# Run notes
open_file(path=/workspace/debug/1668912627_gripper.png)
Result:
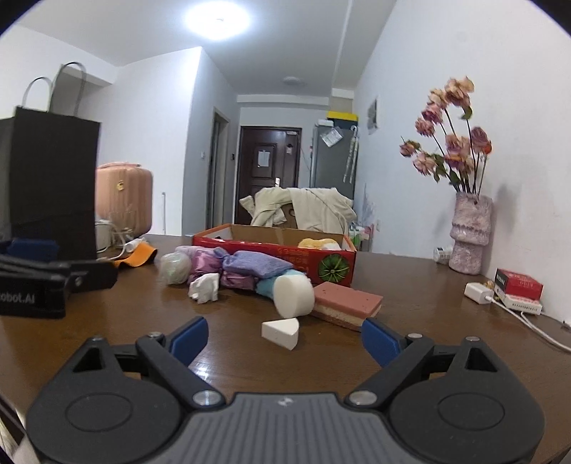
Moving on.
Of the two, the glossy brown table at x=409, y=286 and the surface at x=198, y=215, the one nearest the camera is the glossy brown table at x=409, y=286.
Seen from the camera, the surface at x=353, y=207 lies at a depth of 10.2 feet.
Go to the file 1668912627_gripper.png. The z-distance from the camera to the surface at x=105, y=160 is 8.9 feet.
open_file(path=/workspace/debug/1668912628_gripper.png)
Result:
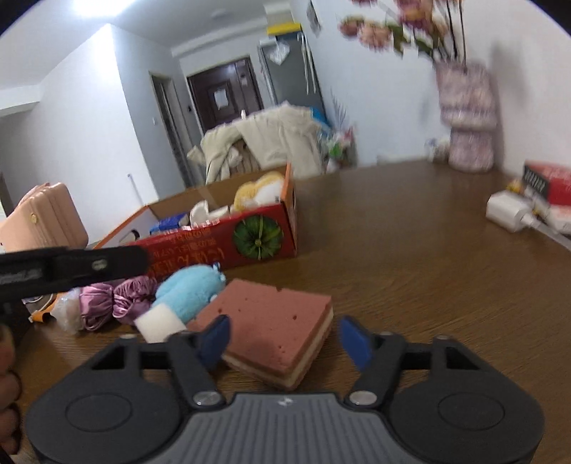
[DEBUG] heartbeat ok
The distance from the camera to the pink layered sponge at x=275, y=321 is 0.6 feet.
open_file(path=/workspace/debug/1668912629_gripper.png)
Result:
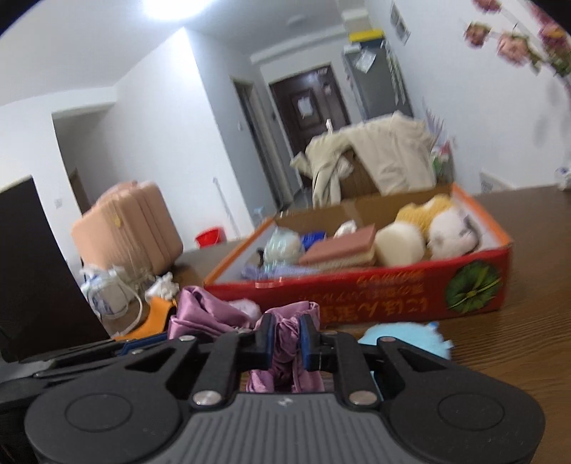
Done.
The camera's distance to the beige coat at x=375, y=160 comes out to 3.1 feet.
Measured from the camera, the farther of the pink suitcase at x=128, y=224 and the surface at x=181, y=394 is the pink suitcase at x=128, y=224.
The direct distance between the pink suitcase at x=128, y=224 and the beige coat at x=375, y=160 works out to 2.8 feet.
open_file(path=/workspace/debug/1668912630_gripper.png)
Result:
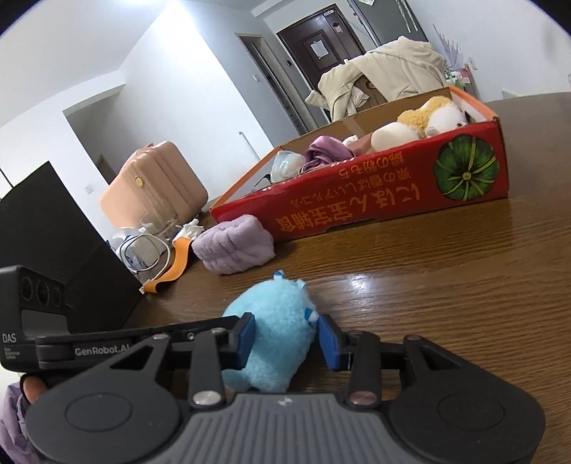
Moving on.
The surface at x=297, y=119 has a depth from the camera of 11.2 feet.
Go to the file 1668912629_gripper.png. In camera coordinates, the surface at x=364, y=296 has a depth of 0.8 feet.
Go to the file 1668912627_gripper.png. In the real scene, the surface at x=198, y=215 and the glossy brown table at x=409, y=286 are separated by 10.7 feet, point to point.
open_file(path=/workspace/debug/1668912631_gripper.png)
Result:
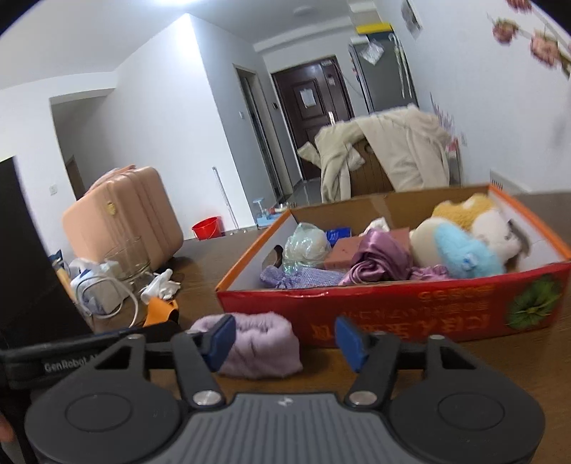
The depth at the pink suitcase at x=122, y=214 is 1.5 feet.
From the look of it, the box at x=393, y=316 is 0.6 feet from the camera.
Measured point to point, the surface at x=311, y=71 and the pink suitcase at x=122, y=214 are 14.7 feet apart.
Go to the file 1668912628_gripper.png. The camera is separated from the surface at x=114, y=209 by 8.6 feet.
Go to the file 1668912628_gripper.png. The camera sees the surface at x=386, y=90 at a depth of 3.0 feet.
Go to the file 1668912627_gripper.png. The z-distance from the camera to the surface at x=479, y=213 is 2.0 feet.
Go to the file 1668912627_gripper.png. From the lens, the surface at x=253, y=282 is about 1.4 feet away.
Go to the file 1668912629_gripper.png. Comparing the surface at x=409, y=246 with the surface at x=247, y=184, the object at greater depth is the surface at x=247, y=184.
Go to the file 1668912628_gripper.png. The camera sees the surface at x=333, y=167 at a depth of 6.2 feet.
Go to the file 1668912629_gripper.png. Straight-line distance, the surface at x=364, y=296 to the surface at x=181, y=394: 0.6 feet.
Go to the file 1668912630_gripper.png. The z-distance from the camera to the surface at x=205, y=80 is 7.5 feet.
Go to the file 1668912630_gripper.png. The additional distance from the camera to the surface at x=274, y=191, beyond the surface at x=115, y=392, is 0.7 feet.
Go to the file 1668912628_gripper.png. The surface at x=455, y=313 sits 0.6 feet from the camera.
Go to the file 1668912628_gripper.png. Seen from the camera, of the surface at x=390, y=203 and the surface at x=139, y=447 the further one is the surface at x=390, y=203.
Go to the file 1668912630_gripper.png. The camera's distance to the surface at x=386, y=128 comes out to 0.9 feet.
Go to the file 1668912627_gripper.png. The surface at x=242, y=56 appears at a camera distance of 8.8 feet.
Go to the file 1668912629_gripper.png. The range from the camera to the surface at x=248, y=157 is 10.0 feet.
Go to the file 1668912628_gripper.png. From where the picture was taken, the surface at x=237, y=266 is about 1.1 feet away.
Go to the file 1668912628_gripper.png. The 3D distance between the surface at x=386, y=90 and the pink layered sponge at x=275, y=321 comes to 3.8 feet.
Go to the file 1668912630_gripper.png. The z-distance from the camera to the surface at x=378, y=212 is 0.8 feet.
